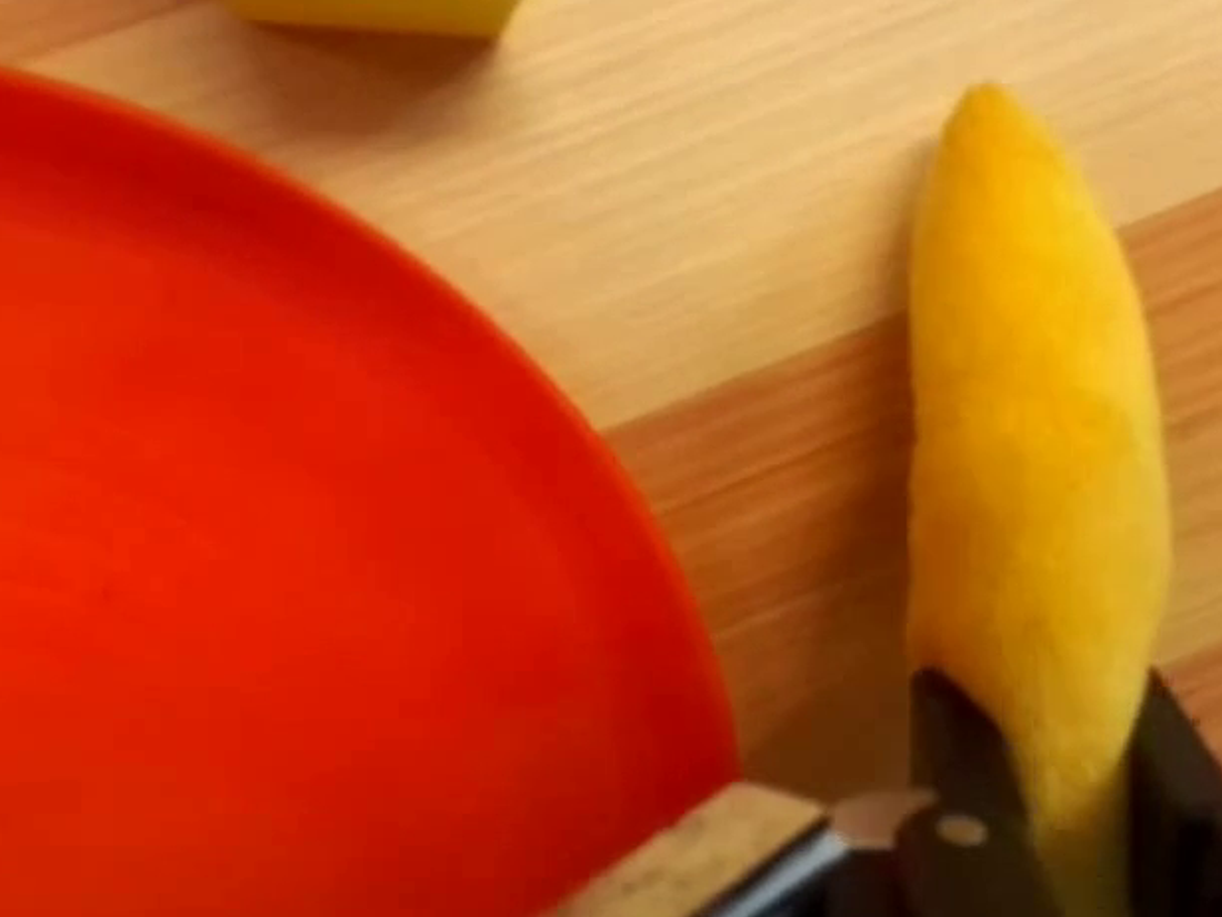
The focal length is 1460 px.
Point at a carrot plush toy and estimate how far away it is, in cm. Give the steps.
Position in the image: (1038, 411)
Edges: (909, 550), (1173, 552)
Apparent span = sqrt((1173 - 909)^2 + (552 - 550)^2) = 264 px
Actual span ≈ 2.8 cm
Distance = focal length * actual span / apparent span = 1460 * 2.8 / 264 = 15.5 cm
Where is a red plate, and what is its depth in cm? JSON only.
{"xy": [36, 590], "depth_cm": 16.6}
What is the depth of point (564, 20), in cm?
16.5
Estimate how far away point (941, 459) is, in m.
0.158
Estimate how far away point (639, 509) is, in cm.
16.4
